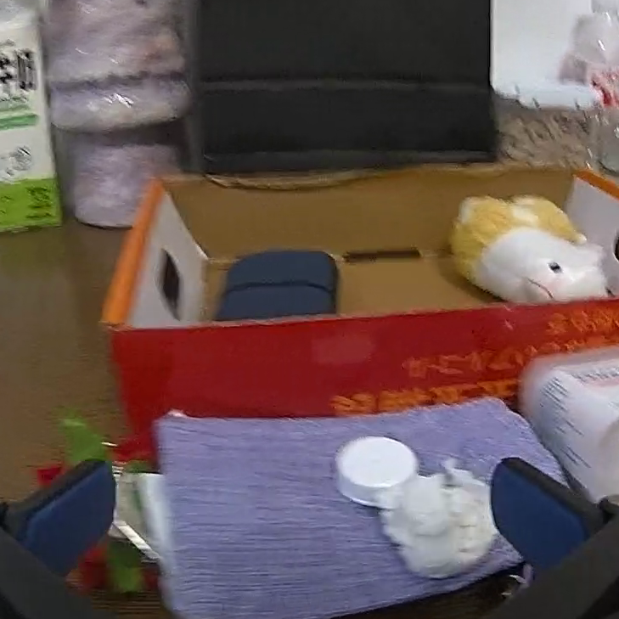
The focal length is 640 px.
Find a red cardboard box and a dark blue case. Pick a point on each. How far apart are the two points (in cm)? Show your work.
Red cardboard box: at (395, 353), depth: about 25.8 cm
Dark blue case: at (280, 285), depth: about 36.9 cm
Difference in the image plane: about 6.0 cm
Depth difference = 36.9 - 25.8 = 11.1 cm
Total distance = sqrt(difference in the image plane^2 + depth difference^2) = sqrt(6.0^2 + 11.1^2) = 12.6 cm
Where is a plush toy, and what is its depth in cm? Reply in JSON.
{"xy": [531, 251], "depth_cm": 37.6}
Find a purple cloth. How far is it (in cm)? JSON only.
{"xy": [310, 506], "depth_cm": 21.3}
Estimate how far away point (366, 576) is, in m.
0.189
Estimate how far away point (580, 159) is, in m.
0.563
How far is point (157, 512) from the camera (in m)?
0.204
